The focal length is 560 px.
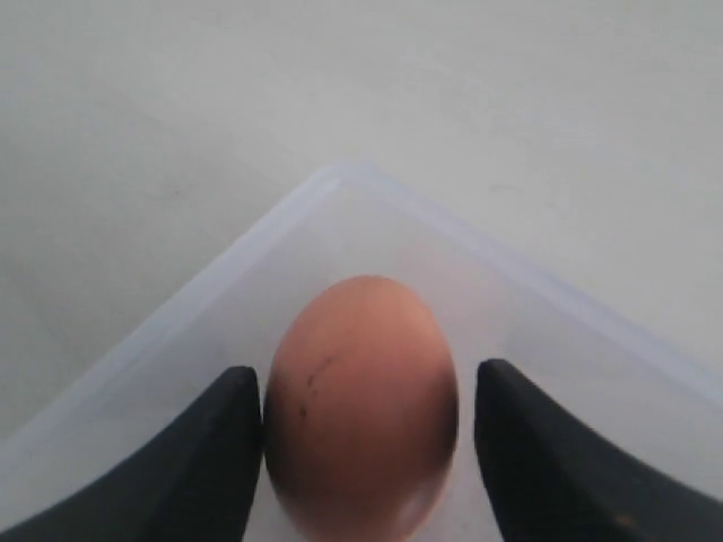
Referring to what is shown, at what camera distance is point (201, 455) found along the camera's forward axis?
8.3 centimetres

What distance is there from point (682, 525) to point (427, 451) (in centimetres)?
5.0

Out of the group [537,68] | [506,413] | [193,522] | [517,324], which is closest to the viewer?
[193,522]

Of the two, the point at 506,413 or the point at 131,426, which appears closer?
the point at 506,413

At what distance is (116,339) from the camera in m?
0.172

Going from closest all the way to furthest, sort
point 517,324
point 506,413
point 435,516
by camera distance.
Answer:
point 506,413, point 435,516, point 517,324

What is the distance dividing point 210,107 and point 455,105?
99mm

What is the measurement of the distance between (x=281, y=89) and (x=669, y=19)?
16.4cm

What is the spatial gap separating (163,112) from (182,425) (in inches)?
6.69

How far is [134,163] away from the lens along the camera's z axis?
8.44 inches

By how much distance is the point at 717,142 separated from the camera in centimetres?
19.5

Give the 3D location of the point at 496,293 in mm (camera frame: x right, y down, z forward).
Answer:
(41, 13, 168)

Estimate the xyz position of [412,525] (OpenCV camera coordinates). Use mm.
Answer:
(10, 53, 108)

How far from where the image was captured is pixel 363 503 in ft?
0.332

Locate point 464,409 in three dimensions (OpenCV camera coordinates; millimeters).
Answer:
(28, 43, 149)

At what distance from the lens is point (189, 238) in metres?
0.191

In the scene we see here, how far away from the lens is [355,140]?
210mm

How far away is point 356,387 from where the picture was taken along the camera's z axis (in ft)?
0.338

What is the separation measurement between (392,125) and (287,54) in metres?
0.065

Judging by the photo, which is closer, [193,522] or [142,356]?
[193,522]

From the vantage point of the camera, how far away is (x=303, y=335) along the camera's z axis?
0.114m

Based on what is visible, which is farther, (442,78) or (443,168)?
(442,78)

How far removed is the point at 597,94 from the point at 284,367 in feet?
0.551
